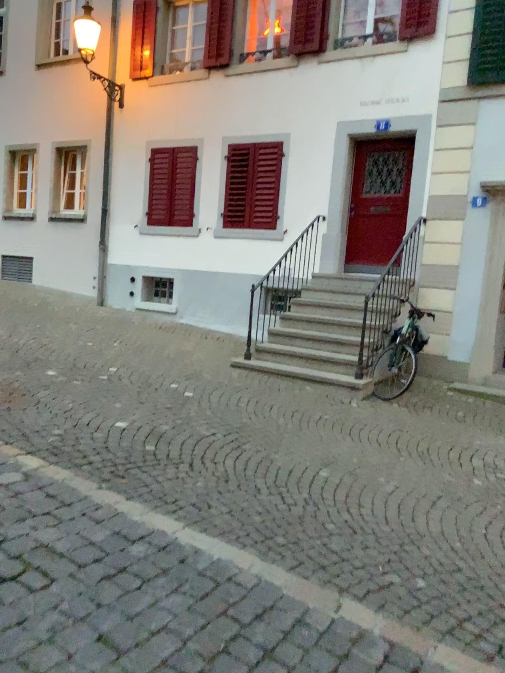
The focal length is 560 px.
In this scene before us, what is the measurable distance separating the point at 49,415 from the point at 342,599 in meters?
2.78

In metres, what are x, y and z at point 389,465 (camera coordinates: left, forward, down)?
(-1.08, 4.38, 1.07)

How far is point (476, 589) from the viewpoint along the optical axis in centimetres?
278

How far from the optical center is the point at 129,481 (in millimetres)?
3414

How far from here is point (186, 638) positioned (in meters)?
2.04

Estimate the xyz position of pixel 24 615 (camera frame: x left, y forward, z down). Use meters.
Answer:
(0.83, 2.02, 1.04)

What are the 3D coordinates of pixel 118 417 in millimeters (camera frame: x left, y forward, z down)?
(1092, 4574, 729)

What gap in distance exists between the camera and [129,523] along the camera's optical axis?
2877 mm

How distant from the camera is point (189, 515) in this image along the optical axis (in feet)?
10.1

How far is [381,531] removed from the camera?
3.26 meters

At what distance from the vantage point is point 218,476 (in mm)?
3721

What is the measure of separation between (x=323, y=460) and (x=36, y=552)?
7.83 feet

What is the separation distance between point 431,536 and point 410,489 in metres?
0.69

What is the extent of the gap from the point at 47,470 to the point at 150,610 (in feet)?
4.81

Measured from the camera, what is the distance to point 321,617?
7.68 feet

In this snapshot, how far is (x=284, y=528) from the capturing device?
3125 mm
